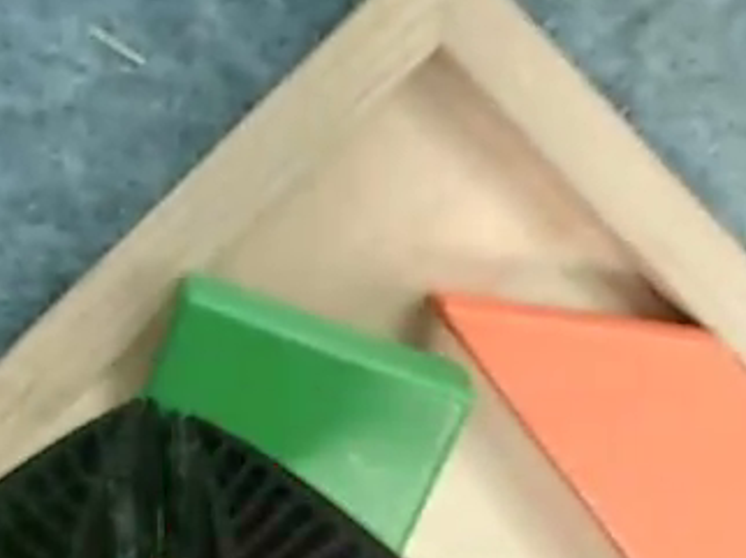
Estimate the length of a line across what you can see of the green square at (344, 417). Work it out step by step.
Actual size ≈ 3.5 cm
Endpoints: (169, 333), (440, 463)
Size in pixels = √((440 − 169)² + (463 − 333)²) = 301 px
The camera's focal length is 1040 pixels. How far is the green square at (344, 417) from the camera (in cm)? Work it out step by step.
Distance = focal length × actual size ÷ size in pixels = 1040 × 3.5 ÷ 301 = 12.1 cm
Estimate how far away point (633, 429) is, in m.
0.126
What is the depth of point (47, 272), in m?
0.132
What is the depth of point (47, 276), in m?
0.132
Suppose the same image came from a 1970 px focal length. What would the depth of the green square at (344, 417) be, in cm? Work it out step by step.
Distance = focal length × actual size ÷ size in pixels = 1970 × 3.5 ÷ 301 = 22.9 cm
